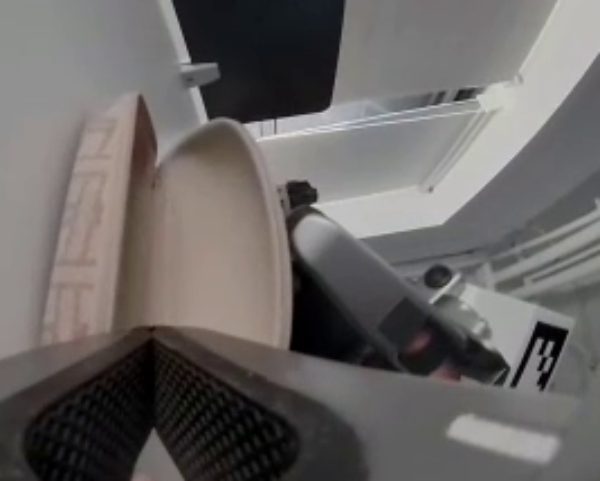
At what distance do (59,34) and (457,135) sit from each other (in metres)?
1.524

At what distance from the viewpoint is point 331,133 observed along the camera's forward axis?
1.168 m

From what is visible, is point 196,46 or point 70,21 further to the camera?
point 196,46

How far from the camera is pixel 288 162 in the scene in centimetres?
129.9

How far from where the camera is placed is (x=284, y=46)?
1.544 ft

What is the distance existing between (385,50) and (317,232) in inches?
32.22

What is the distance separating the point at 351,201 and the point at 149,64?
1.611 meters

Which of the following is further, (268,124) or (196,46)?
(268,124)

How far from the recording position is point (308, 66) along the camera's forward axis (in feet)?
1.718

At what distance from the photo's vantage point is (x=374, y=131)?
48.25 inches

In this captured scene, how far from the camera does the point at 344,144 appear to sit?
1.272 m

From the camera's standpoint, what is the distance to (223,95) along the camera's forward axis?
54.3 cm

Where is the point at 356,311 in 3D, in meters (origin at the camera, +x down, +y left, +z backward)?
(0.031, -0.025, -0.160)

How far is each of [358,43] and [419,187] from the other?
1228mm

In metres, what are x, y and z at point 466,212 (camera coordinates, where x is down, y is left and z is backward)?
(-0.115, -0.830, -1.779)

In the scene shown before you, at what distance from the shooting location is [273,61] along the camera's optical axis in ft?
1.628

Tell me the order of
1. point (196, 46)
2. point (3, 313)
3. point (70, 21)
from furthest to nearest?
1. point (196, 46)
2. point (70, 21)
3. point (3, 313)

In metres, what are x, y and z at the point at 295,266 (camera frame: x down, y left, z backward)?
(0.011, 0.002, -0.157)

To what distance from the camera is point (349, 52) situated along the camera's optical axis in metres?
0.779

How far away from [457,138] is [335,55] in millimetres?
1089

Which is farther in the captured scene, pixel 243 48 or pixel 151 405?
pixel 243 48

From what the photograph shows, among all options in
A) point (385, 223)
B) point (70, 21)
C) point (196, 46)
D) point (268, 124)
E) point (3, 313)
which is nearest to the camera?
point (3, 313)

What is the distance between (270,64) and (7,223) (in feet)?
1.637
